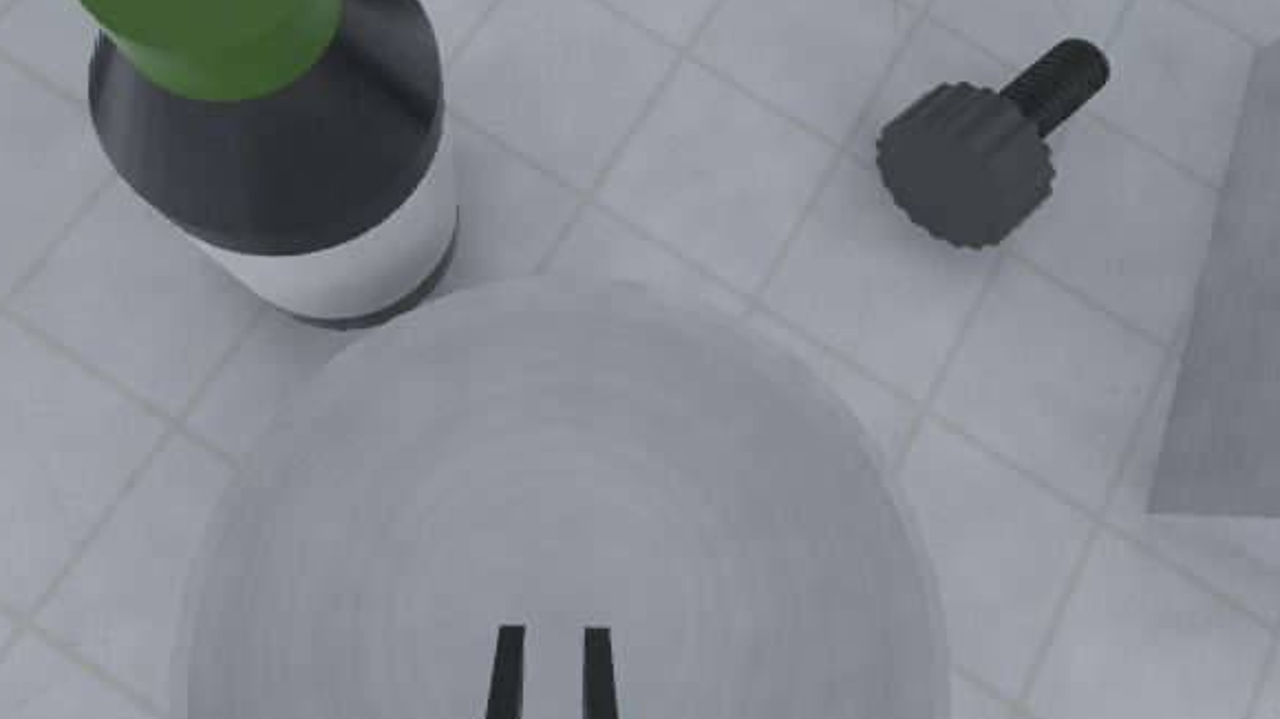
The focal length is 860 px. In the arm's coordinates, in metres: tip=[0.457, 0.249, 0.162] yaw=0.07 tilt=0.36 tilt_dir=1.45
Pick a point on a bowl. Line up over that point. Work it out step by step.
Bowl: at (557, 528)
Where the gripper would land: (529, 592)
Error right in the image ≈ 0.006 m
Error up in the image ≈ 0.014 m
Image right, in the arm's axes = (cos(yaw), sin(yaw)) = (cos(0.07), sin(0.07)) = (0.998, 0.070)
Image up, in the arm's axes = (-sin(yaw), cos(yaw)) = (-0.070, 0.998)
Move = error right × image right + error up × image up = 0.006 × (0.998, 0.070) + 0.014 × (-0.070, 0.998) = (0.005, 0.014) m
Target = tip + move = (0.457, 0.249) + (0.005, 0.014) = (0.462, 0.263) m
Distance to move = √(0.005² + 0.014²) = 0.015 m
Lined up already (within 0.02 m)? 0.015 < 0.02, so yes
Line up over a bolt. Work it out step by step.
Bolt: at (985, 146)
Where the gripper would land: (529, 592)
Error right in the image ≈ 0.095 m
Error up in the image ≈ 0.099 m
Image right, in the arm's axes = (cos(yaw), sin(yaw)) = (cos(0.07), sin(0.07)) = (0.998, 0.070)
Image up, in the arm's axes = (-sin(yaw), cos(yaw)) = (-0.070, 0.998)
Move = error right × image right + error up × image up = 0.095 × (0.998, 0.070) + 0.099 × (-0.070, 0.998) = (0.088, 0.105) m
Target = tip + move = (0.457, 0.249) + (0.088, 0.105) = (0.545, 0.354) m
Distance to move = √(0.088² + 0.105²) = 0.137 m
Lined up already (within 0.02 m)? 0.137 ≥ 0.02, so no
